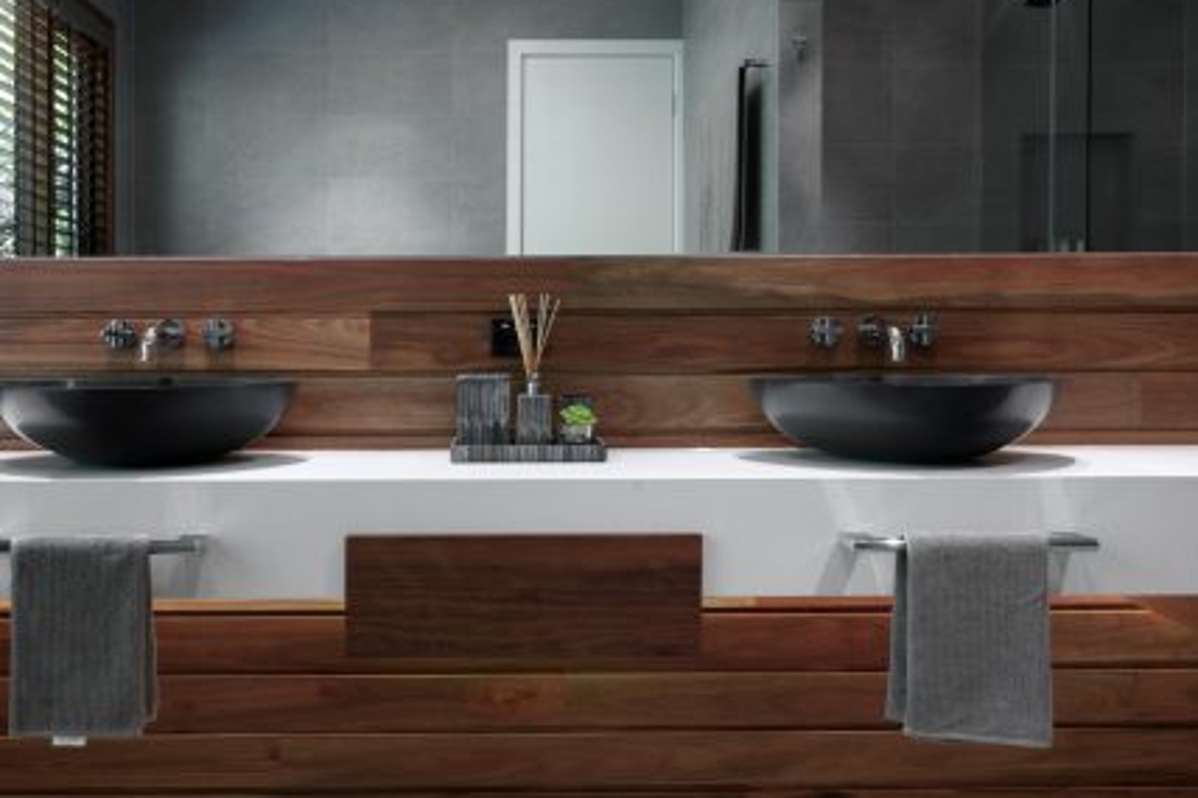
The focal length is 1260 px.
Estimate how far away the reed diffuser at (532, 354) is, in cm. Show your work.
Edge pixels: (533, 296), (533, 446)
Actual size: about 30.3 cm
Size in pixels = 446 - 296 = 150 px
Depth = focal length * actual size / size in pixels = 1260 * 30.3 / 150 = 254.5 cm
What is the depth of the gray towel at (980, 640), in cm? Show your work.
Edge pixels: (971, 535), (971, 743)
Actual size: about 33.2 cm
Size in pixels = 743 - 535 = 208 px
Depth = focal length * actual size / size in pixels = 1260 * 33.2 / 208 = 201.1 cm
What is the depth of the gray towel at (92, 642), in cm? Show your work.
Edge pixels: (80, 538), (80, 745)
Actual size: about 32.6 cm
Size in pixels = 745 - 538 = 207 px
Depth = focal length * actual size / size in pixels = 1260 * 32.6 / 207 = 198.4 cm
